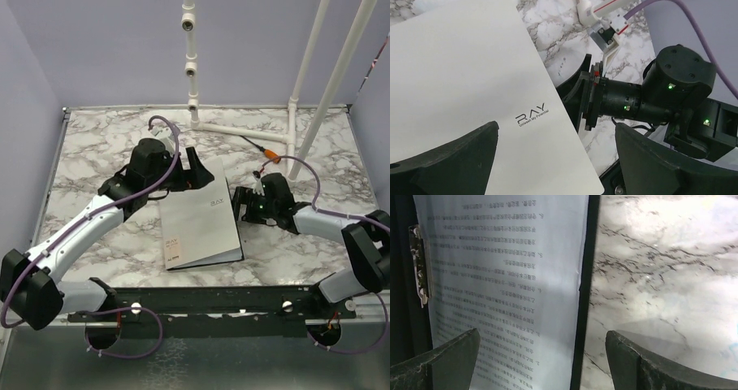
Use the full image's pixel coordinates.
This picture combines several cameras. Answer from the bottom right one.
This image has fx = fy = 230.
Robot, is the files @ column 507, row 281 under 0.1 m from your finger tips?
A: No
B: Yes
B
